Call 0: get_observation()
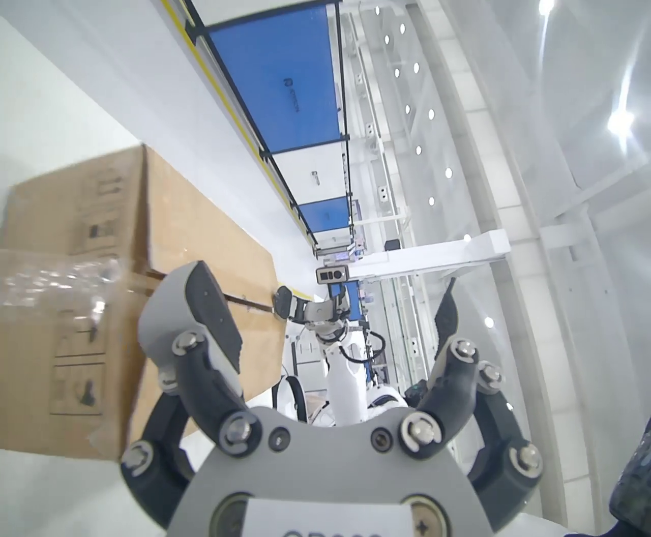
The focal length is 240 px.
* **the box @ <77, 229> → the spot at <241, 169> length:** 8.3 ft
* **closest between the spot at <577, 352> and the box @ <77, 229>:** The box @ <77, 229>
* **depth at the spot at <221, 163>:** 6.6 ft
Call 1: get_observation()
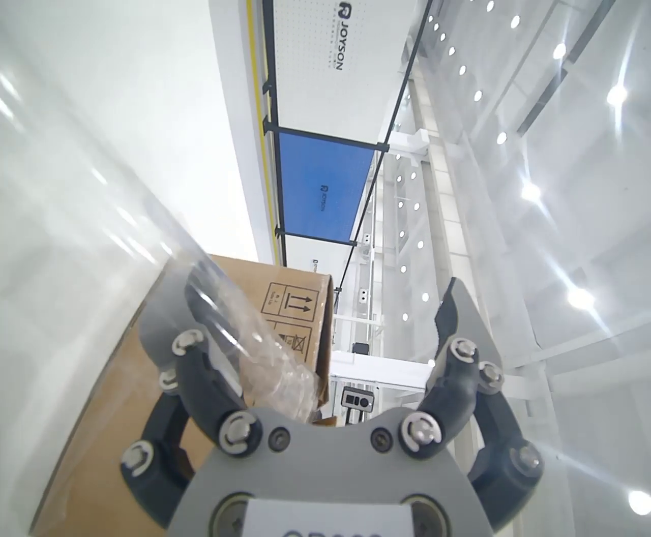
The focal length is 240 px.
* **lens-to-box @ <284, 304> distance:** 0.8 ft
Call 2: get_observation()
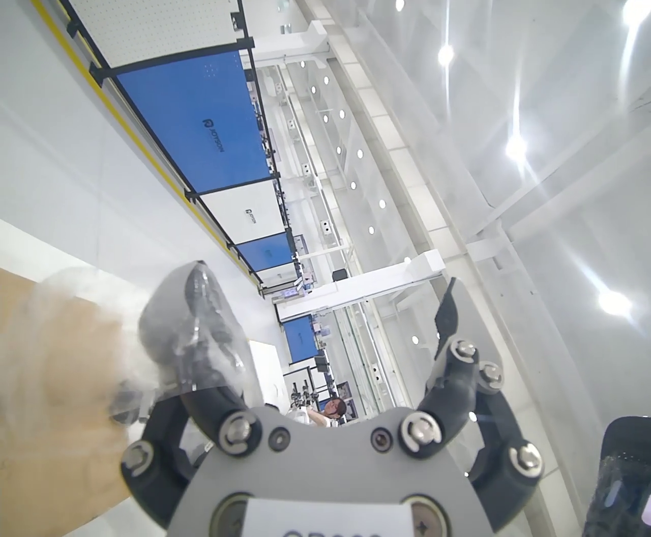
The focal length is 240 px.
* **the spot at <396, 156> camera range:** 19.5 ft
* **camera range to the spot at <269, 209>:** 11.5 ft
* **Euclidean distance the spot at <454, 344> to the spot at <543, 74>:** 17.6 ft
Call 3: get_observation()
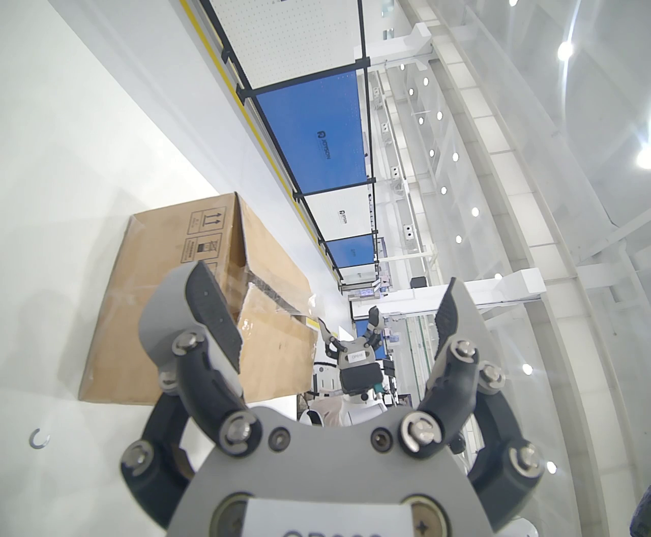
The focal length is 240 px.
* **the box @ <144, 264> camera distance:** 0.9 ft
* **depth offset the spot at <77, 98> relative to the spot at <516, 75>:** -13.5 ft
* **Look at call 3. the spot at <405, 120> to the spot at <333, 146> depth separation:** 15.4 ft
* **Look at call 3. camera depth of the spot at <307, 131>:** 8.1 ft
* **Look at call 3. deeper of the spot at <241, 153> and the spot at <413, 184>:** The spot at <413, 184>
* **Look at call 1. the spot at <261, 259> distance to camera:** 9.7 ft
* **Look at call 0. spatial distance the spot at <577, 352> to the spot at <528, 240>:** 6.9 ft
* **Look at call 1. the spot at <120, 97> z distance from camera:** 0.5 ft
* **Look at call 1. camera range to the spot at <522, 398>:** 13.6 ft
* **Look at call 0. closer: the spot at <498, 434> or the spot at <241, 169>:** The spot at <498, 434>
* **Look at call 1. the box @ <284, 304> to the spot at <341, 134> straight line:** 7.6 ft
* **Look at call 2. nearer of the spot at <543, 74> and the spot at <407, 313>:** The spot at <543, 74>
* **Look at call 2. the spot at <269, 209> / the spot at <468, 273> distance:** 14.6 ft
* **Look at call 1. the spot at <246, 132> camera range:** 6.1 ft
